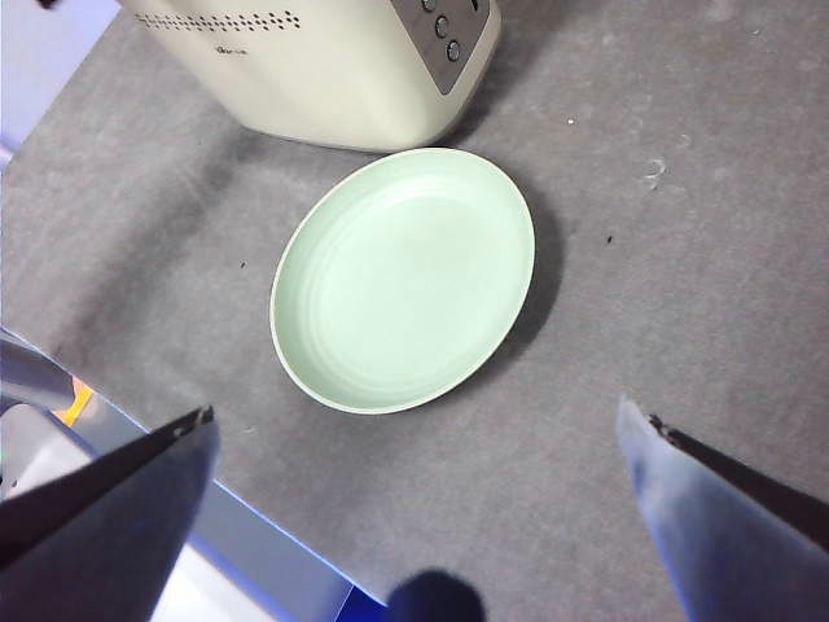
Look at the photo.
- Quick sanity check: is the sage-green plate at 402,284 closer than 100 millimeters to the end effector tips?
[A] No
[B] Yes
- [A] No
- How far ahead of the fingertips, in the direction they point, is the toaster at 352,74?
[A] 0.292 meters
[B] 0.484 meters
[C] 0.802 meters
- [A] 0.292 meters
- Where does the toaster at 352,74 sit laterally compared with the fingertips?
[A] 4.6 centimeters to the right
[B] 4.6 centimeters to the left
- [B] 4.6 centimeters to the left
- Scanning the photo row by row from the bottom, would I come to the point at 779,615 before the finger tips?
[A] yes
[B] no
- [A] yes
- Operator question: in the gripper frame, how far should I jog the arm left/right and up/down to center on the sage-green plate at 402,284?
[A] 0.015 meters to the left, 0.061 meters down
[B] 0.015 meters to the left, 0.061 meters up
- [A] 0.015 meters to the left, 0.061 meters down
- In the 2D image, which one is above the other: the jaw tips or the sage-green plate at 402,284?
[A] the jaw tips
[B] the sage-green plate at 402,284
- [B] the sage-green plate at 402,284
